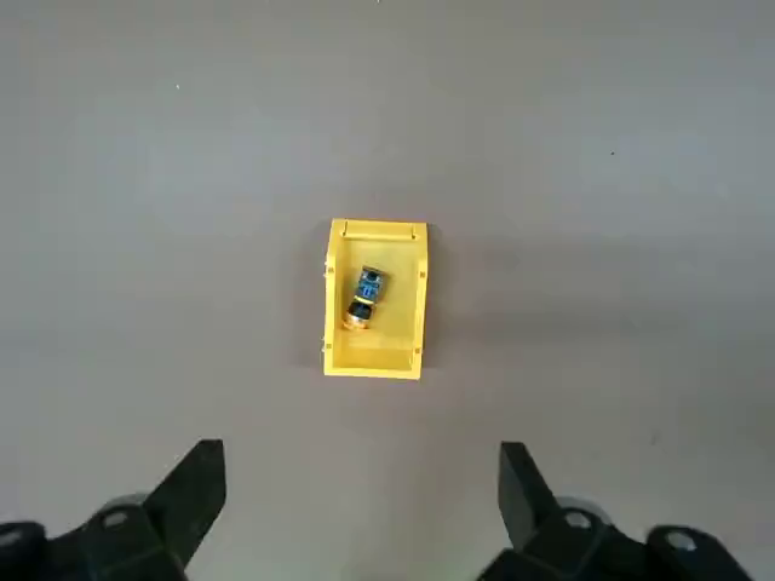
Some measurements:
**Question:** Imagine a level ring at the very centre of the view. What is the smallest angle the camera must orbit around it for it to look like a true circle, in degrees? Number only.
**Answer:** 11

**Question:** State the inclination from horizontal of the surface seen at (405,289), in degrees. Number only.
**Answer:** 2

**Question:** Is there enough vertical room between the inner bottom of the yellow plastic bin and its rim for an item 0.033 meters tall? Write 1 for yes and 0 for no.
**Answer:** 1

